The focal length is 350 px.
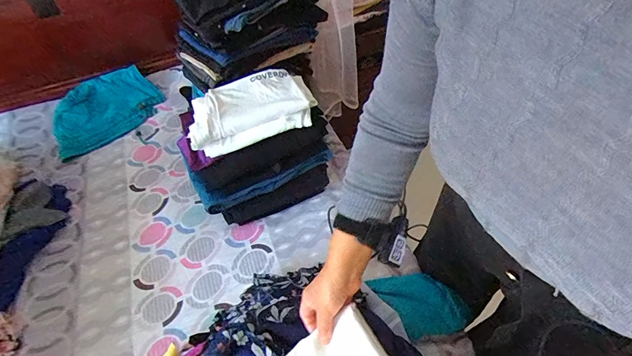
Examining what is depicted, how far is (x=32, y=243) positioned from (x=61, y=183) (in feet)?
0.707

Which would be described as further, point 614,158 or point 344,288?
point 344,288

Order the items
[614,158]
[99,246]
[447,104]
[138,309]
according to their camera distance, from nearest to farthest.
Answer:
[614,158]
[447,104]
[138,309]
[99,246]

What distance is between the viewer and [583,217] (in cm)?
18.9

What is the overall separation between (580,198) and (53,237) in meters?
1.101

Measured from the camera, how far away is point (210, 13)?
2.920ft

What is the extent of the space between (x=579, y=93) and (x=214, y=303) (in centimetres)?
76.1

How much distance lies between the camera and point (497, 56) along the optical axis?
0.206 m

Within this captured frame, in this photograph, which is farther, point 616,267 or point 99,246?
point 99,246

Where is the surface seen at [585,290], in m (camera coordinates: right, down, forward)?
(0.153, 0.064, 0.200)

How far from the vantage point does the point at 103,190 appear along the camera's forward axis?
1.014 meters

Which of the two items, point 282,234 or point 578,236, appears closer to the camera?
point 578,236

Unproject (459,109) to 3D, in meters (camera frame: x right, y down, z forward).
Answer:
(0.097, -0.046, 0.238)

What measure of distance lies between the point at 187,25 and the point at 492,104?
1.024 metres

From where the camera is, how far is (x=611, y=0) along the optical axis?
0.154 meters

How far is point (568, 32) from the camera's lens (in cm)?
17.1

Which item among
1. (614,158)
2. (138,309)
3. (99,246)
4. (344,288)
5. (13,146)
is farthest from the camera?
(13,146)

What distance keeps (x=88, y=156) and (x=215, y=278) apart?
0.656 meters

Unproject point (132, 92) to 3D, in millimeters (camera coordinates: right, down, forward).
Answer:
(-624, -290, 1198)

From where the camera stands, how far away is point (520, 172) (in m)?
0.211

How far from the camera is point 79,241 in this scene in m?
0.916

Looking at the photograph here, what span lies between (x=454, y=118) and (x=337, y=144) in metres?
0.803

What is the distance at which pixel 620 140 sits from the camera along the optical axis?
165mm
